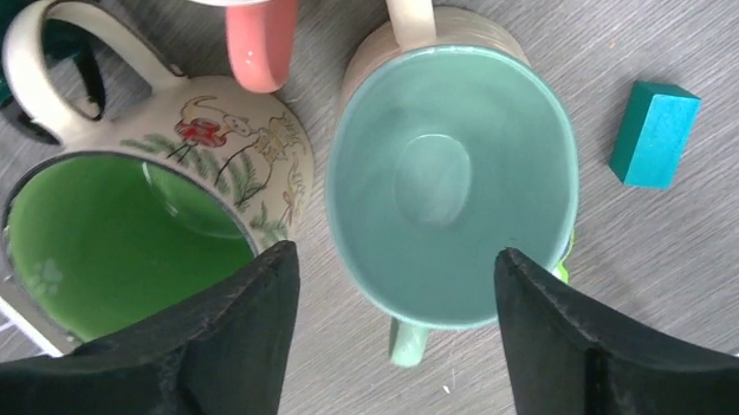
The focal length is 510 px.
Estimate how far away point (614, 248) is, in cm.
31.6
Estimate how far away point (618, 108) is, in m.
0.276
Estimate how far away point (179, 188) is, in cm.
29.6
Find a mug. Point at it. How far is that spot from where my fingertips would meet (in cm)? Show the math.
Where the fingertips would meet: at (395, 258), depth: about 14.9 cm
Mug: at (169, 195), depth: about 29.7 cm
Ahead = object depth - fingertip depth = 29.7 - 14.9 = 14.8 cm
Right of the fingertips: about -13.4 cm
Down from the fingertips: about -1.9 cm
Total distance = sqrt(ahead^2 + right^2 + down^2) = sqrt(14.8^2 + (-13.4)^2 + (-1.9)^2) = 20.1 cm
